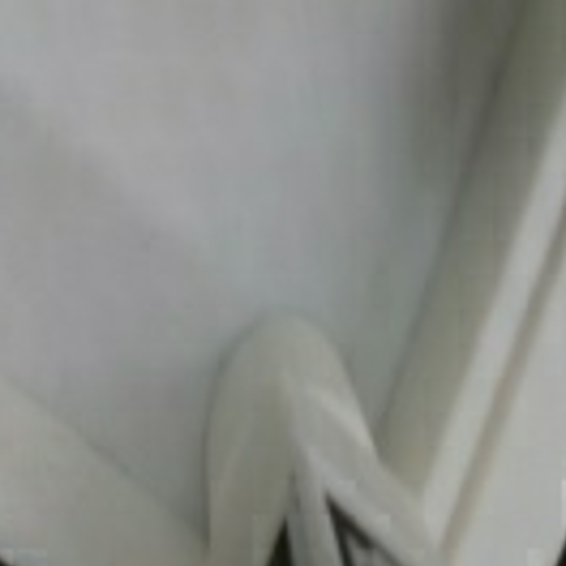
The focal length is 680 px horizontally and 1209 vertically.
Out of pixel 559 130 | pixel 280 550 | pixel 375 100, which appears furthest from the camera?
pixel 375 100

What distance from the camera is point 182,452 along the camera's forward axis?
0.15 metres

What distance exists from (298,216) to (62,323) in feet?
0.17

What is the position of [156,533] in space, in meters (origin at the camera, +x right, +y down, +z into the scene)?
(-0.026, 0.030, 0.144)

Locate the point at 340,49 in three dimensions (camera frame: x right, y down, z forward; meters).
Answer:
(0.012, -0.028, 0.142)

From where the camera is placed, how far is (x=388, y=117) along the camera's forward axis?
0.15m

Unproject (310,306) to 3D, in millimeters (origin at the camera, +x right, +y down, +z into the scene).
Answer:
(6, 3, 150)

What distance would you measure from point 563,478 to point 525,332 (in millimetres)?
19

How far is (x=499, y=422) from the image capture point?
12.8 centimetres

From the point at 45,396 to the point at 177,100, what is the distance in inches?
1.75

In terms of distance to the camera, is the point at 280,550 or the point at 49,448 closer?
the point at 280,550

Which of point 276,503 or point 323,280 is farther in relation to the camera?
point 323,280

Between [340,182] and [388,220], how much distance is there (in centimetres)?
1.2

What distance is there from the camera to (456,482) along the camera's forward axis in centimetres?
13.1

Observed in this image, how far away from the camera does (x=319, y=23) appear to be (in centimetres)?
14.1

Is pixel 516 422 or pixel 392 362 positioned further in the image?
pixel 392 362

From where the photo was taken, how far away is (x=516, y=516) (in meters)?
0.13

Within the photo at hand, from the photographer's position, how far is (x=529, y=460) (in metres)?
0.13

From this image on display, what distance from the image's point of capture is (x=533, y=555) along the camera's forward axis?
0.13 meters

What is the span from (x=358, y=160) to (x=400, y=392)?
31 millimetres

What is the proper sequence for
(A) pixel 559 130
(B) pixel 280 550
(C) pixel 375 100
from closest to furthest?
(B) pixel 280 550 → (A) pixel 559 130 → (C) pixel 375 100

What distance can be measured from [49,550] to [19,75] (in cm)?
5.1

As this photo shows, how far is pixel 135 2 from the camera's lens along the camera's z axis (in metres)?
0.14
